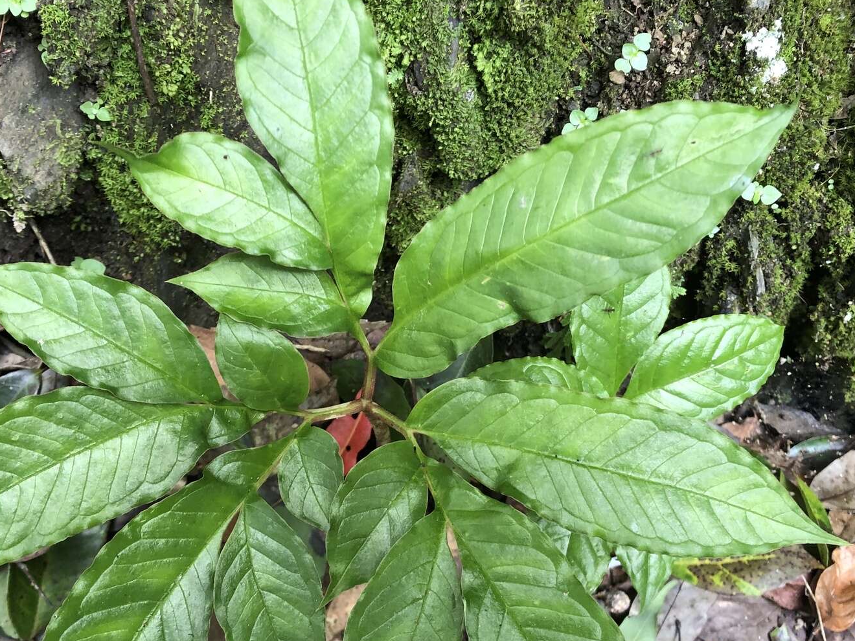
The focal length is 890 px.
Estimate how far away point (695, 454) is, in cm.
25.3
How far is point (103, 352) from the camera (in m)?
0.281
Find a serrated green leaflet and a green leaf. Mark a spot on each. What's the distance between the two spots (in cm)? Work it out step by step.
Serrated green leaflet: pixel (615, 470), depth ≈ 25.7 cm
Green leaf: pixel (573, 224), depth ≈ 24.8 cm
Difference across the image ≈ 7.0 cm
Depth difference = 25.7 − 24.8 = 0.9 cm
Straight-line distance = √(difference across the image² + depth difference²) = √(7.0² + 0.9²) = 7.1 cm
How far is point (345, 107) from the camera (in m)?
0.272
